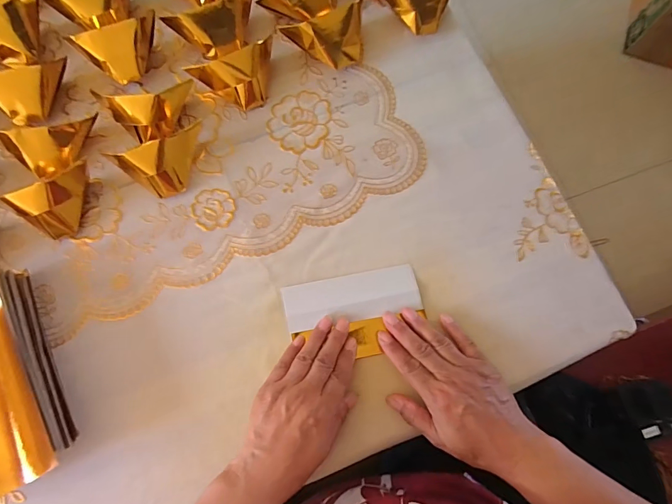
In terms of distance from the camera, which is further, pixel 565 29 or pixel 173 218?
pixel 565 29

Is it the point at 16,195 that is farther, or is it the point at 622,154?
the point at 622,154

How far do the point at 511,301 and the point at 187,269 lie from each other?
0.333 metres

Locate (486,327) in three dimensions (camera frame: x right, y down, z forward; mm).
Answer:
(151, 76, 392)

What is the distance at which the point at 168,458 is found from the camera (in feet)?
1.167

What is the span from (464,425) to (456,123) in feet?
1.037

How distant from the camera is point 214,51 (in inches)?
17.34

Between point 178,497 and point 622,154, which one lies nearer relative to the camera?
point 178,497

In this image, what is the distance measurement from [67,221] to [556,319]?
506 mm

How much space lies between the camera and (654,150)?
3.752 feet

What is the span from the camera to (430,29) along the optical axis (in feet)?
1.516

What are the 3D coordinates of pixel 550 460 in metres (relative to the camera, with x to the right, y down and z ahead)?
(0.173, 0.168, 0.312)

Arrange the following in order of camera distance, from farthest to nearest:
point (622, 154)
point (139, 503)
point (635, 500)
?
1. point (622, 154)
2. point (139, 503)
3. point (635, 500)

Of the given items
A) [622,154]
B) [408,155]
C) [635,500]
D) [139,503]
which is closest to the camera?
[635,500]

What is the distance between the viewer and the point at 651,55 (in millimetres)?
1038

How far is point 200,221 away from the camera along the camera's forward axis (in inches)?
16.13

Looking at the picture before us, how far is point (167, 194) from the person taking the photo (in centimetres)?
41.0

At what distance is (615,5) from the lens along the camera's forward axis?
1.187 meters

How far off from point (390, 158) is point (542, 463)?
0.318m

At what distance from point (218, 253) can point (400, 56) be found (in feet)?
1.027

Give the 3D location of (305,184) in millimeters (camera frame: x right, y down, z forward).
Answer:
(-33, -74, 425)

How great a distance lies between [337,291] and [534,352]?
0.669ft

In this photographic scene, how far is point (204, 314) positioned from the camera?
39.0 cm
